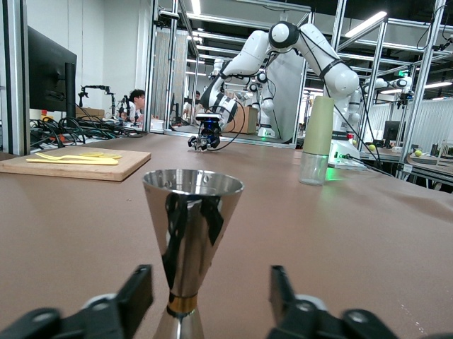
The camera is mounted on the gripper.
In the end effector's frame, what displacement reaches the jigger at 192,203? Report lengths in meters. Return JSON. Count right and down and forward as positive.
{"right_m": -0.004, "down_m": -0.055, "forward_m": -0.052}

